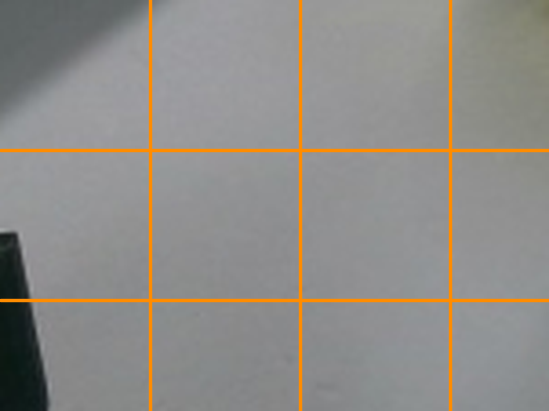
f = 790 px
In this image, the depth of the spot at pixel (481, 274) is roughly 153 mm.
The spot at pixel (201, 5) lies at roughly 210 mm from the camera.
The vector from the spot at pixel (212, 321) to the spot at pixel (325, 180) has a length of 40 mm.
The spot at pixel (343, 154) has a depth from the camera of 176 mm.
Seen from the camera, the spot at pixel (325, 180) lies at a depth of 172 mm.
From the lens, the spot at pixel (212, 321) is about 155 mm away.
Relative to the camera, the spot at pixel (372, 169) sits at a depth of 172 mm.
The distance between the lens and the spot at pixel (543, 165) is 167 mm.
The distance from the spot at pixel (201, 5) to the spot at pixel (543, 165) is 97 mm.
